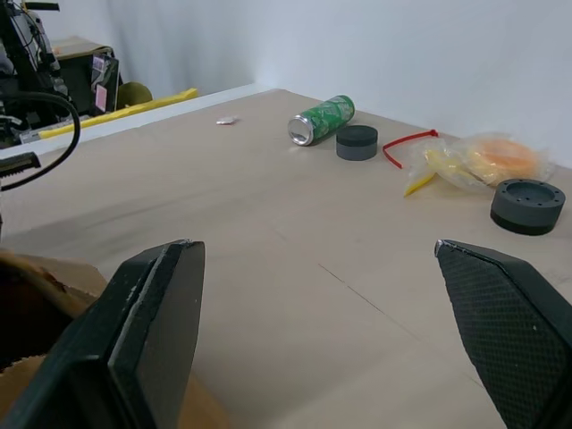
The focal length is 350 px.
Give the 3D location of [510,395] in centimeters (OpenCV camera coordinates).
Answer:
(4.6, 3.6, 7.0)

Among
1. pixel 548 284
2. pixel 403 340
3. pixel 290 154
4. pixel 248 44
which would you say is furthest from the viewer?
pixel 248 44

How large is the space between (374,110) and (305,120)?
0.175 metres

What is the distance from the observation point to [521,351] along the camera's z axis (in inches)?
2.64

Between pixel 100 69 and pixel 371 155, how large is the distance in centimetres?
88.6

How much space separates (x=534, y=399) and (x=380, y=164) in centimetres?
48.0

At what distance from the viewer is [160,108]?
2.928ft

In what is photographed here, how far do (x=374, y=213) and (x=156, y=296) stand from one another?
37.9 centimetres

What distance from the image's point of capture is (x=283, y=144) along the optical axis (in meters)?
0.624

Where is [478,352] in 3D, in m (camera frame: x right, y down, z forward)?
(0.046, 0.032, 0.082)

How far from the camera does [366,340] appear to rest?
277 millimetres

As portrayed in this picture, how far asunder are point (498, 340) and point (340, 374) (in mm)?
202

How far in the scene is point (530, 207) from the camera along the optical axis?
0.355 m

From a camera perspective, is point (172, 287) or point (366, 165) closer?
point (172, 287)

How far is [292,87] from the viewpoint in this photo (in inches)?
34.59

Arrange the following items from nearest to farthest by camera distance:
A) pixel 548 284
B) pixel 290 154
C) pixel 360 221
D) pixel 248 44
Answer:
pixel 548 284 → pixel 360 221 → pixel 290 154 → pixel 248 44

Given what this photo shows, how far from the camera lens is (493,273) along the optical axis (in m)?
0.075

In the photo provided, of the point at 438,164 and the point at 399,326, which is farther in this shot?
the point at 438,164

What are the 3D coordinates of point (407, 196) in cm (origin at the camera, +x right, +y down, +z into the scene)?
(15.6, -2.4, 44.0)

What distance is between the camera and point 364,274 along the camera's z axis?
1.107ft

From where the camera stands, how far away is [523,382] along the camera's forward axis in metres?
0.067

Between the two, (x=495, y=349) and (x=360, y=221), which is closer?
(x=495, y=349)

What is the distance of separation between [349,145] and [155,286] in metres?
0.506
